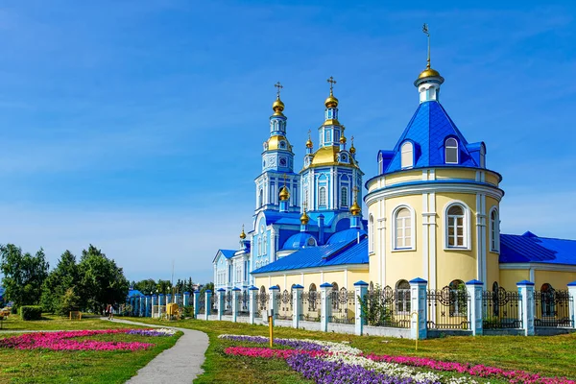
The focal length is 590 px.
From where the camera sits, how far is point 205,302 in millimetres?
36375

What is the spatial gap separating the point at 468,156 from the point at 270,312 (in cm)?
1140

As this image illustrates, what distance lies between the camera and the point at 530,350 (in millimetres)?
15633

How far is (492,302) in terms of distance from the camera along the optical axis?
21703mm

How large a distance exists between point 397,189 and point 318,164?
27.4m

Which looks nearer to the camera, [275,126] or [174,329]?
[174,329]

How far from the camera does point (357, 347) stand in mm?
16078

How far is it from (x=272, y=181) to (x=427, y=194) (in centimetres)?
3517

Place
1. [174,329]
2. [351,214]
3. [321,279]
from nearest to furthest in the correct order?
[174,329] → [321,279] → [351,214]

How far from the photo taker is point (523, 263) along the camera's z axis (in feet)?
79.9

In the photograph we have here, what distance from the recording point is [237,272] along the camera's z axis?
61281 millimetres

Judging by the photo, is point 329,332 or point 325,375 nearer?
point 325,375

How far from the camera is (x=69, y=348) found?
15.5 m

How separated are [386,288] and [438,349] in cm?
681

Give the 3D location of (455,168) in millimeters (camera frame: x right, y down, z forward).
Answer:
(6433, -903, 22797)

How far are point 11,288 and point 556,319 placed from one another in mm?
46540

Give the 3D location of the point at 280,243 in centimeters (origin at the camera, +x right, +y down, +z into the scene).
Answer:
(-60, 430, 4966)

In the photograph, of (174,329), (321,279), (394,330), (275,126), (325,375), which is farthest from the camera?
(275,126)

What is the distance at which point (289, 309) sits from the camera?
30.4 meters

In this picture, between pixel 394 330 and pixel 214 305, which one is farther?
pixel 214 305

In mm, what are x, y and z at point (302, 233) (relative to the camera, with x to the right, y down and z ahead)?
(1195, 3352, 47656)

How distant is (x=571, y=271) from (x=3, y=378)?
23.1 m

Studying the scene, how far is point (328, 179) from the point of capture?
1987 inches
